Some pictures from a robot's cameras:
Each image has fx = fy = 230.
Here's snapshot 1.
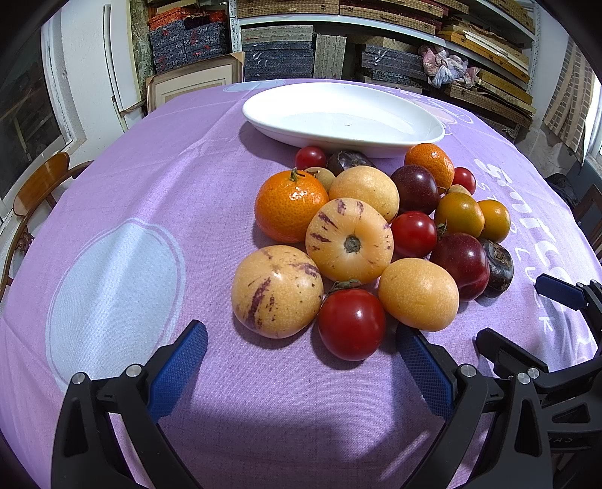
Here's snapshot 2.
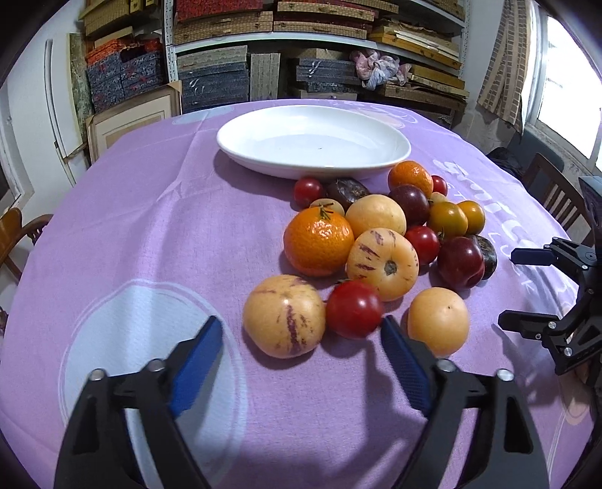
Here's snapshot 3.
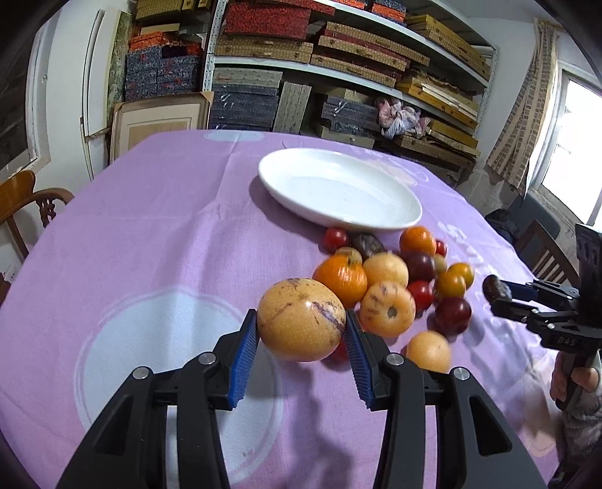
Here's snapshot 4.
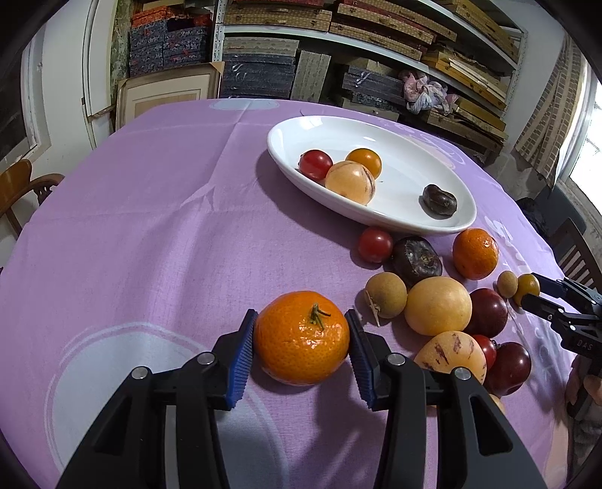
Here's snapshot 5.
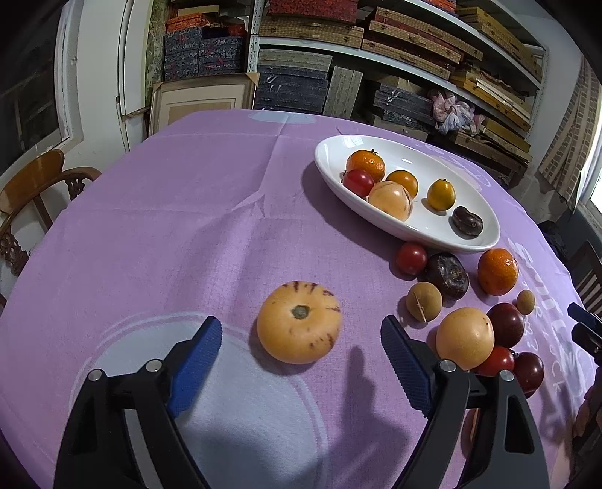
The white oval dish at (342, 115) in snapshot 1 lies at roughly 11.3in from the camera.
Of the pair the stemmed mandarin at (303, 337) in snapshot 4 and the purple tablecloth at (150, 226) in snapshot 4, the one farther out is the purple tablecloth.
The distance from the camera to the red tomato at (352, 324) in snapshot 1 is 3.5in.
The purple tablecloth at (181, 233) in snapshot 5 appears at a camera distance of 7.2in.
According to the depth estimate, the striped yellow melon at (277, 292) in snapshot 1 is 3.6in from the camera.
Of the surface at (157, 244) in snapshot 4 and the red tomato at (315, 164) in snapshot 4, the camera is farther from the red tomato at (315, 164) in snapshot 4.
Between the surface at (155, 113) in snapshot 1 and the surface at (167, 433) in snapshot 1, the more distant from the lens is the surface at (155, 113) in snapshot 1.
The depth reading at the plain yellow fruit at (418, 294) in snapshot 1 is 3.5in.
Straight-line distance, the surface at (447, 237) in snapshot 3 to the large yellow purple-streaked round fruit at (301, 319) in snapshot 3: 14.3in.
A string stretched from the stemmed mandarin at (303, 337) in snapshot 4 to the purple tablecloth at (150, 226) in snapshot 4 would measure 6.2in.
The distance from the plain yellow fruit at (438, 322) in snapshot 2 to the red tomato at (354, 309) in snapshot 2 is 2.0in.
